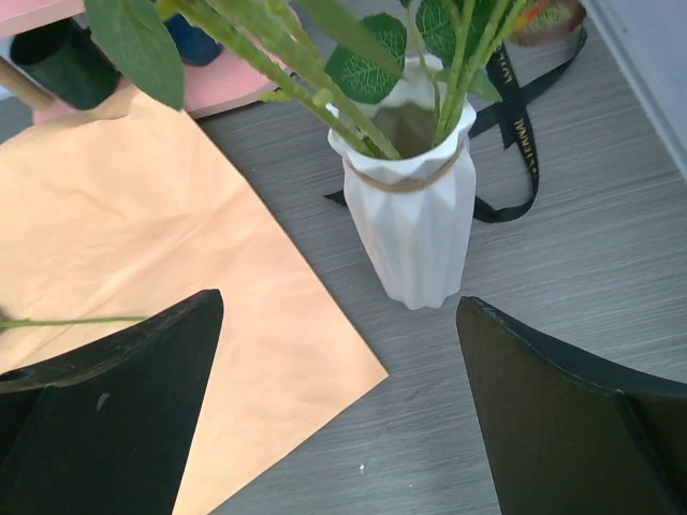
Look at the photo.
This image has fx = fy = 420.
Tell me the depth offset from the point at (451,176) to the point at (628,330). Reply in plain English. 15.3 centimetres farther.
Can you tell how far the point at (620,491) is from the camera? Reply in plain English. Roughly 6.7 centimetres from the viewpoint.
Find the depth of the point at (488,35). Reply in plain English. 14.5 centimetres from the camera.
